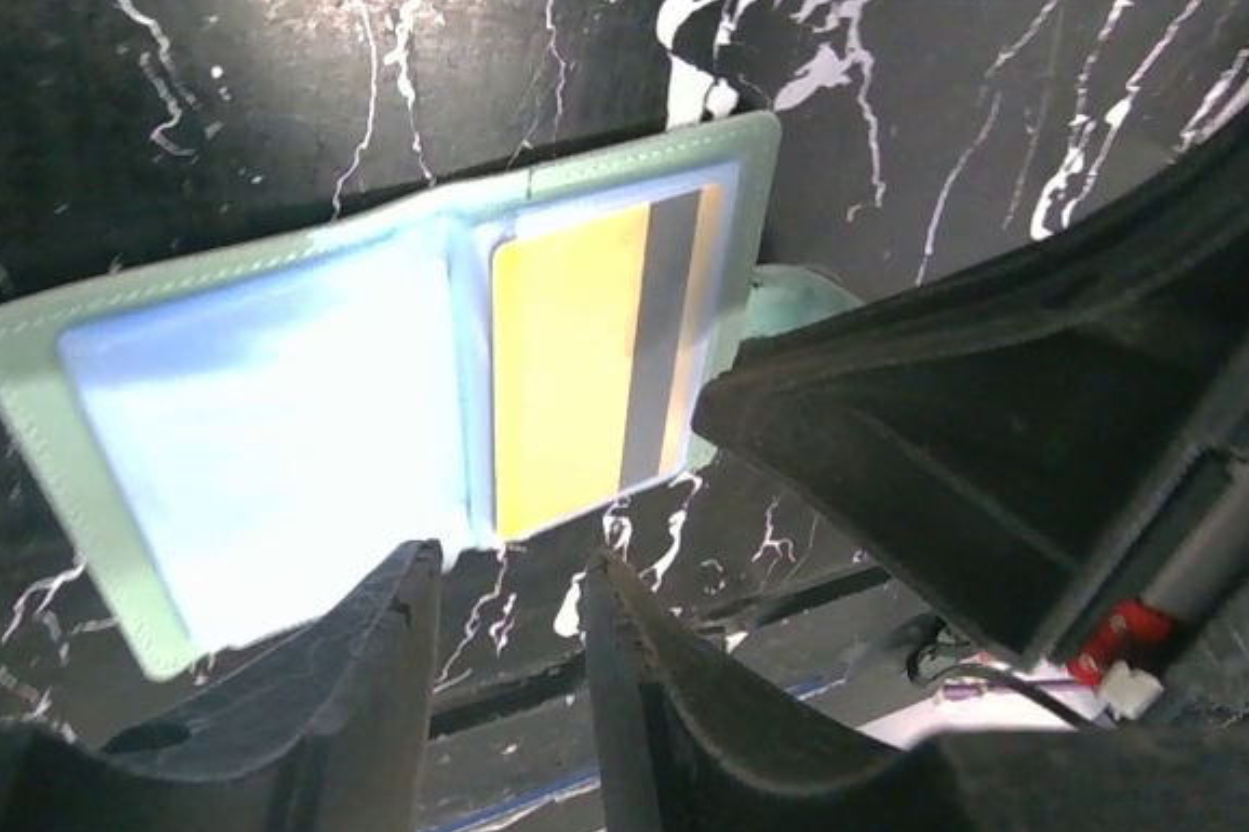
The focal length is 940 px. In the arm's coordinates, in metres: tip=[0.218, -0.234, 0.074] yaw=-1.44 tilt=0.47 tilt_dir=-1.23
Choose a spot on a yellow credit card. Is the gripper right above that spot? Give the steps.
Yellow credit card: pixel (603, 279)
Where the gripper would land: (377, 353)
Gap right in the picture ≈ 0.049 m
Gap up in the picture ≈ 0.005 m
Picture right, in the arm's axes = (cos(yaw), sin(yaw)) = (cos(-1.44), sin(-1.44)) = (0.130, -0.991)
Picture up, in the arm's axes = (-sin(yaw), cos(yaw)) = (0.991, 0.130)
Move = gap right × picture right + gap up × picture up = 0.049 × (0.130, -0.991) + 0.005 × (0.991, 0.130) = (0.011, -0.048) m
Goal = tip + move = (0.218, -0.234) + (0.011, -0.048) = (0.229, -0.282) m
Distance to move = √(0.011² + (-0.048)²) = 0.049 m
Lined up (within 0.02 m)? 0.049 ≥ 0.02, so no
